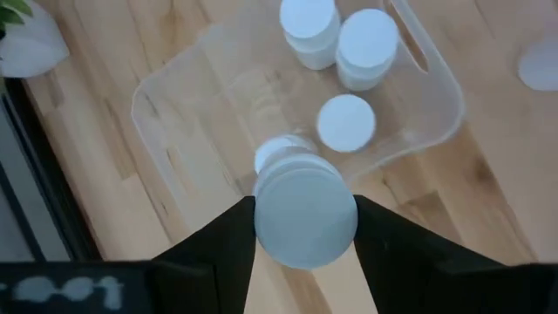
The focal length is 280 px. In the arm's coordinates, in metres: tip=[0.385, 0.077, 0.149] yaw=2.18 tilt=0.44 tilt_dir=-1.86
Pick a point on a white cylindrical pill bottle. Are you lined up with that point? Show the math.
White cylindrical pill bottle: pixel (303, 214)
Spot straight below the gripper: (307, 208)
Gap right in the picture ≈ 0.003 m
Gap up in the picture ≈ 0.002 m
Picture right, in the arm's axes = (cos(yaw), sin(yaw)) = (cos(2.18), sin(2.18)) = (-0.572, 0.820)
Picture up, in the arm's axes = (-sin(yaw), cos(yaw)) = (-0.820, -0.572)
Move = gap right × picture right + gap up × picture up = 0.003 × (-0.572, 0.820) + 0.002 × (-0.820, -0.572) = (-0.003, 0.001) m
New position = tip + move = (0.385, 0.077) + (-0.003, 0.001) = (0.382, 0.078) m
Distance to move = √((-0.003)² + 0.001²) = 0.003 m
Lined up (within 0.02 m)? 0.003 < 0.02, so yes
